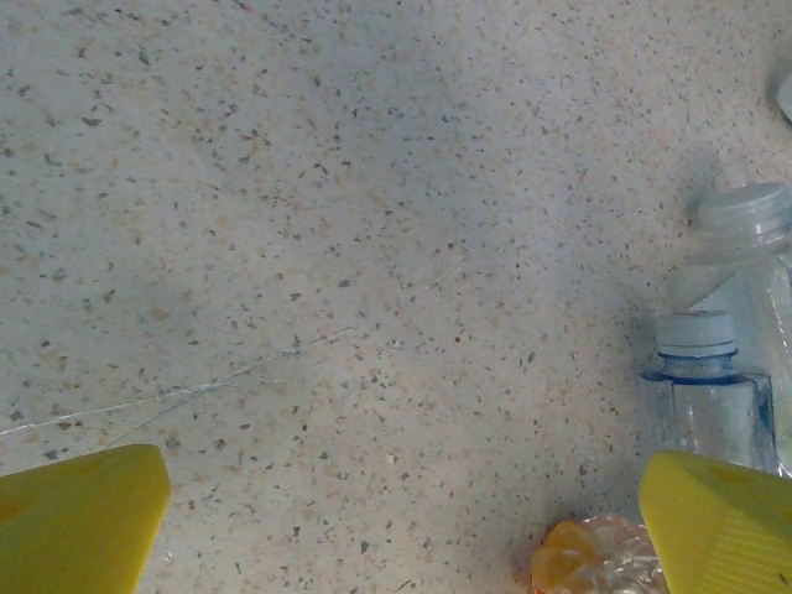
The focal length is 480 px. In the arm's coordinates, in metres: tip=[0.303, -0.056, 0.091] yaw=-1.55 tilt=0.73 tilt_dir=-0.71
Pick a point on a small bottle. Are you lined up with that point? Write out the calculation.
Small bottle: pixel (710, 407)
Going straight down, the gripper lands at: (282, 407)
Offset right in the image ≈ 0.172 m
Offset up in the image ≈ -0.009 m
Image right, in the arm's axes = (cos(yaw), sin(yaw)) = (cos(-1.55), sin(-1.55)) = (0.021, -1.000)
Image up, in the arm's axes = (-sin(yaw), cos(yaw)) = (1.000, 0.021)
Move = offset right × image right + offset up × image up = 0.172 × (0.021, -1.000) + (-0.009) × (1.000, 0.021) = (-0.005, -0.172) m
Target = tip + move = (0.303, -0.056) + (-0.005, -0.172) = (0.298, -0.228) m
Distance to move = √((-0.005)² + (-0.172)²) = 0.172 m
Lined up (within 0.02 m)? 0.172 ≥ 0.02, so no
